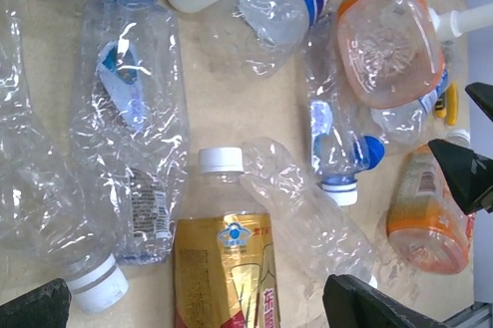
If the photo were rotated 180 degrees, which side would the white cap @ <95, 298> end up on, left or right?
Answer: Right.
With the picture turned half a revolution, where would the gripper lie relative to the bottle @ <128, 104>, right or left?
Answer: Left.
